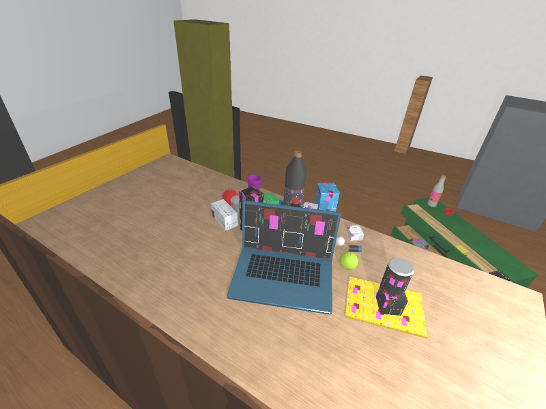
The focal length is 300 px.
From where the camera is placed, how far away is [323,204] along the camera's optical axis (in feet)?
4.01

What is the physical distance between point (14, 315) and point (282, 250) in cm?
180.8

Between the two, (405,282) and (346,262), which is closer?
(405,282)

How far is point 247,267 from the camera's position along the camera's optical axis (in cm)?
111.3

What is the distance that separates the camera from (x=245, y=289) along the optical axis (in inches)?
40.65

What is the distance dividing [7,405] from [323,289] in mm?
1645

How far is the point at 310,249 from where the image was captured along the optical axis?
3.754 ft

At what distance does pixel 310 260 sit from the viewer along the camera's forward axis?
1.16 m

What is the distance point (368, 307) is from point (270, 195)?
63.4 centimetres

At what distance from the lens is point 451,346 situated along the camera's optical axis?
90.9 centimetres

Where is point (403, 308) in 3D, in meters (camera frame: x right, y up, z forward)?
(0.409, -0.327, 0.954)

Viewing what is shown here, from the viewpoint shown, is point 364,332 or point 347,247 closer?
point 364,332

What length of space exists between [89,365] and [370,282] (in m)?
1.45

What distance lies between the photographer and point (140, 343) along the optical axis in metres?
0.81

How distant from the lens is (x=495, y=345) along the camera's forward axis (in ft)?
3.01

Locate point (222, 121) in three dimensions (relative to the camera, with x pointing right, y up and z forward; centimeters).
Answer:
(-40.1, 66.3, 242.4)

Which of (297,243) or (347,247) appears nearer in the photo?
(297,243)
